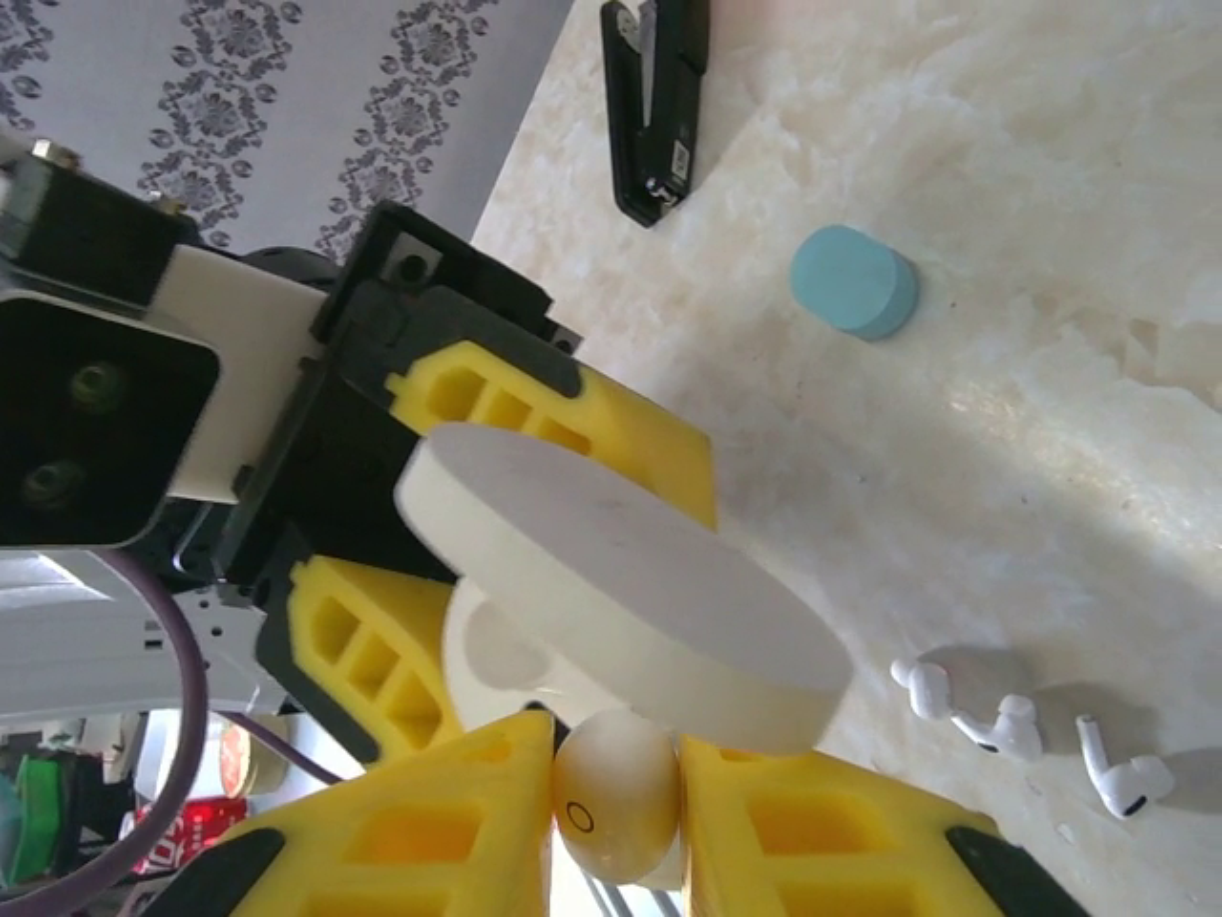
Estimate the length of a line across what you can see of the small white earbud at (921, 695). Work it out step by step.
Physical size ≈ 2.1 cm
Opposite edges: (921, 661), (921, 717)
Size in pixels = 717 - 661 = 56 px
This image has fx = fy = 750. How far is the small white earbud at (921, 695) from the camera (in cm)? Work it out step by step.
Depth = focal length × physical size / size in pixels = 750 × 2.1 / 56 = 28.1 cm
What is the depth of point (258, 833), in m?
0.063
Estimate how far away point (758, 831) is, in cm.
7.0
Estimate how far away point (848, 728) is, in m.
0.324
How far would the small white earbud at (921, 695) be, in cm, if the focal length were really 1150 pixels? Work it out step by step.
Depth = focal length × physical size / size in pixels = 1150 × 2.1 / 56 = 43.1 cm
